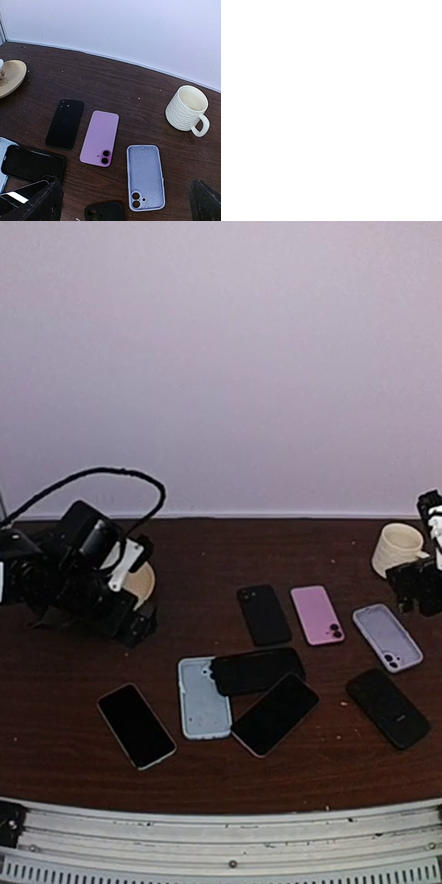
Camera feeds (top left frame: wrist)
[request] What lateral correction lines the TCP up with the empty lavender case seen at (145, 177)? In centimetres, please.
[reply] 4.6cm right, approximately.
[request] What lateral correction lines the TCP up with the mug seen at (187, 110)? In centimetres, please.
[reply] 14.9cm right, approximately.
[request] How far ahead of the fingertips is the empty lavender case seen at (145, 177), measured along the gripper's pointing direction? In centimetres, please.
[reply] Roughly 16.9cm.
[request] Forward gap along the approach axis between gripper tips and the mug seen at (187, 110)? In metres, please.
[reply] About 0.261m.
